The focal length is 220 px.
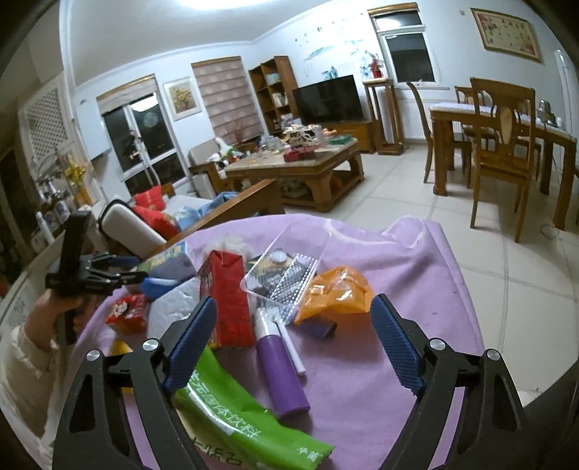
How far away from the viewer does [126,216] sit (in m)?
0.789

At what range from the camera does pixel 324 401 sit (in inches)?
5.53

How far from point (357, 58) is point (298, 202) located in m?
2.694

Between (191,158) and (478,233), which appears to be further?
(191,158)

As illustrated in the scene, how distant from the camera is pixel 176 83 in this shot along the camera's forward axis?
8.709ft

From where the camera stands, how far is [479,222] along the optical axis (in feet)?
3.970

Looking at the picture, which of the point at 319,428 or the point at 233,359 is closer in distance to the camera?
the point at 319,428

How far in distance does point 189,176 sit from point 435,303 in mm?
3802

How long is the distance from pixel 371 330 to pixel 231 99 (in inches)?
174.06

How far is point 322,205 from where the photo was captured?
1867 millimetres

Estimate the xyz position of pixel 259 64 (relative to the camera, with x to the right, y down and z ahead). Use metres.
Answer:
(-0.631, -3.602, 3.428)

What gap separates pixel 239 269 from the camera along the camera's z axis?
8.17 inches

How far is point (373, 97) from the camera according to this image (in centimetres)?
255.7

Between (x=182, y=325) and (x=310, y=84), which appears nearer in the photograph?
(x=182, y=325)

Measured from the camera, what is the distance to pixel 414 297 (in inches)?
7.36

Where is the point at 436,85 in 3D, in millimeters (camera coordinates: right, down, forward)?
(2034, -2190, 2028)

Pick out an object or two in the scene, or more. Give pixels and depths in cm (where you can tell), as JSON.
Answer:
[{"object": "orange wrapper", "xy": [336, 293], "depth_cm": 20.1}, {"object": "green wrapper", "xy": [246, 416], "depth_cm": 12.1}, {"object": "clear plastic tray", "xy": [289, 268]}, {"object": "purple tube", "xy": [278, 365], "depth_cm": 16.2}, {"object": "coffee table", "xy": [300, 163], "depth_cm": 177.1}, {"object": "upright red carton", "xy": [228, 293], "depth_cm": 18.6}]

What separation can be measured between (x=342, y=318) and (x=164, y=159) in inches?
148.12
